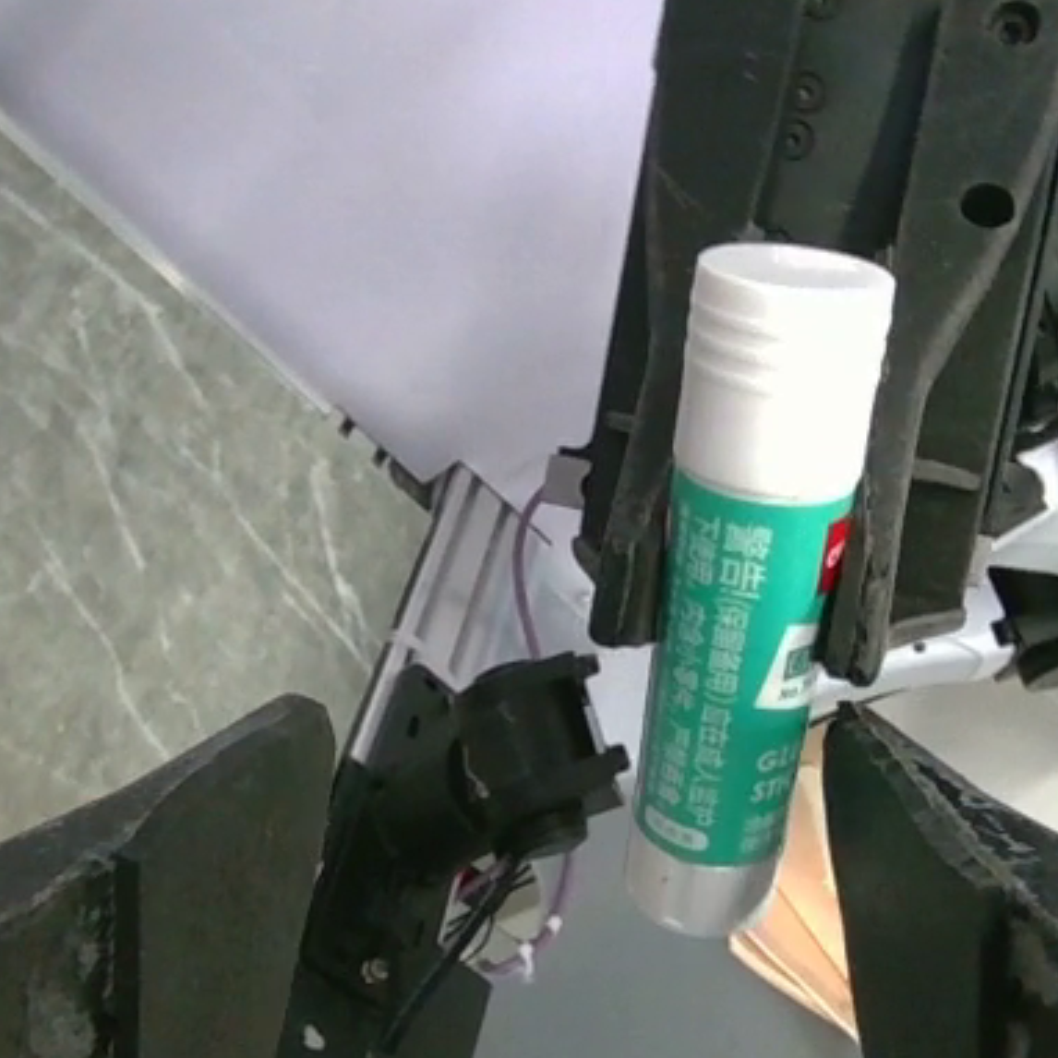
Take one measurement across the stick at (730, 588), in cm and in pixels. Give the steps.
Real span ≈ 1.7 cm
Edge pixels: (665, 579), (824, 602)
Span in the image = √((824 − 665)² + (602 − 579)²) = 161 px
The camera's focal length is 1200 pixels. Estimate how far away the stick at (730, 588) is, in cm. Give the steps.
Distance from the camera = focal length × real span ÷ span in the image = 1200 × 1.7 ÷ 161 = 12.7 cm
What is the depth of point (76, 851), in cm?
9.3
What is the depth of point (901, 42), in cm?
18.7
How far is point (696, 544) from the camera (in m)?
0.127
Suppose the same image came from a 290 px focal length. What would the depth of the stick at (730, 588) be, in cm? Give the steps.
Distance from the camera = focal length × real span ÷ span in the image = 290 × 1.7 ÷ 161 = 3.1 cm
